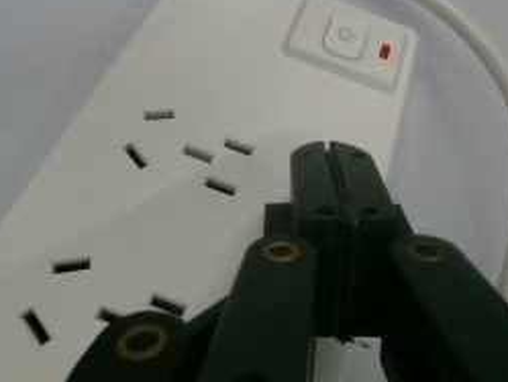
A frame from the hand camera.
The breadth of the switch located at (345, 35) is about 1.2 centimeters.
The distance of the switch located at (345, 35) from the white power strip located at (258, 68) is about 3.3 centimeters.
